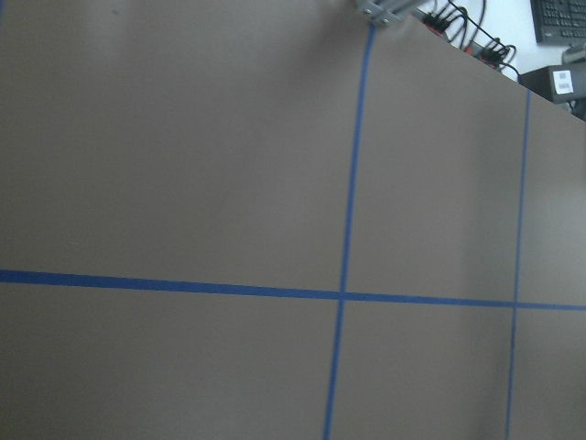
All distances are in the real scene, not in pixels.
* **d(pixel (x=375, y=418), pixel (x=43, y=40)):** 553 mm
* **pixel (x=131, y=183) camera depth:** 395 mm
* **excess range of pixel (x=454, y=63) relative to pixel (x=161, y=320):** 260 mm
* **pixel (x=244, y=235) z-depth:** 457 mm
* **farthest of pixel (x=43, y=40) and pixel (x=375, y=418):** pixel (x=375, y=418)
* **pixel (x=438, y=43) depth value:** 645 mm
